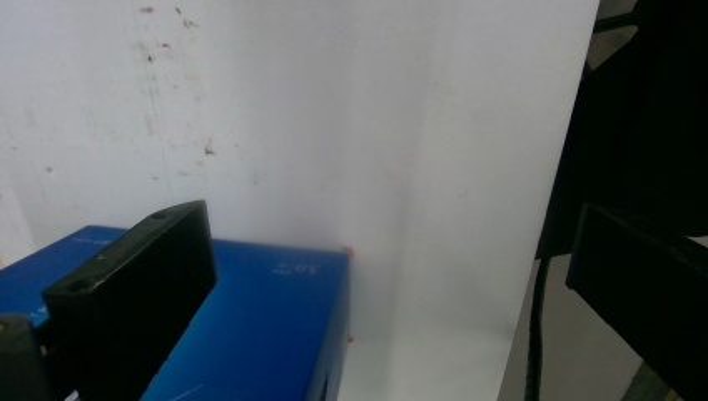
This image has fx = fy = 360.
- camera-nearest of the blue box @ column 251, row 333 and the point at column 60, row 218: The blue box @ column 251, row 333.
- distance camera to the point at column 680, row 29: 33 centimetres.
- larger camera distance the point at column 381, row 174 or the point at column 627, row 365: The point at column 627, row 365.
- distance camera to the point at column 551, row 326: 104 centimetres.
